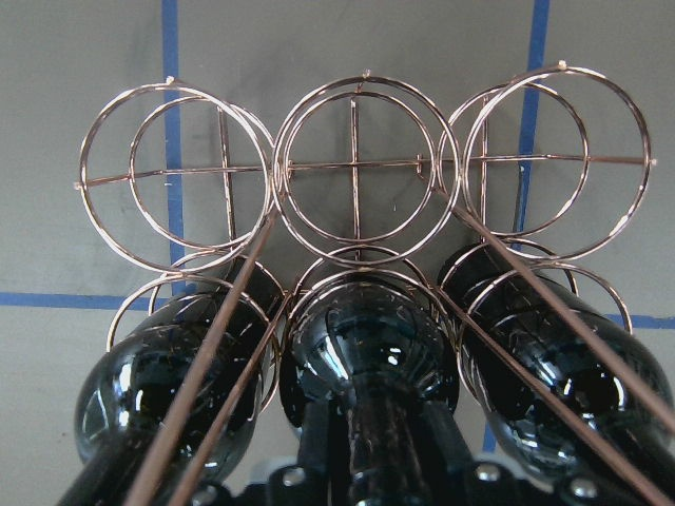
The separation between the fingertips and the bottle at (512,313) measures 0.10 metres.
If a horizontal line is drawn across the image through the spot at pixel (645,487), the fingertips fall above it.
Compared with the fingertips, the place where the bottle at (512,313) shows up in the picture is higher.
